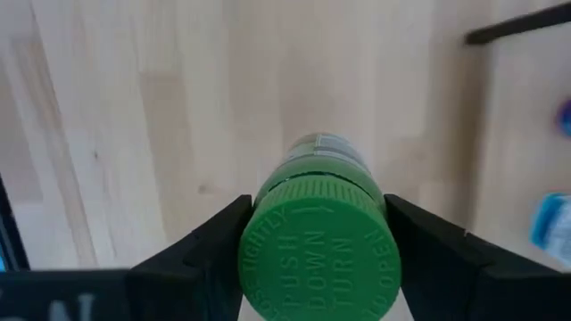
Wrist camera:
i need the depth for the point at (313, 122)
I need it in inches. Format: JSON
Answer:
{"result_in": 11.3}
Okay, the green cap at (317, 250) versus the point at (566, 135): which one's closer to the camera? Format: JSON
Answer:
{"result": "green cap at (317, 250)"}
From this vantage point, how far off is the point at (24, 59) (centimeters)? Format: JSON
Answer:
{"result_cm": 28.7}
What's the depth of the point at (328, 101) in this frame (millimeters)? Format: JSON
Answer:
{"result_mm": 281}
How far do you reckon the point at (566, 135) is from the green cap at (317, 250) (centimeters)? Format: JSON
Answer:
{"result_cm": 27.1}
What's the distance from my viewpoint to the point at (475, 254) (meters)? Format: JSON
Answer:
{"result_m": 0.062}
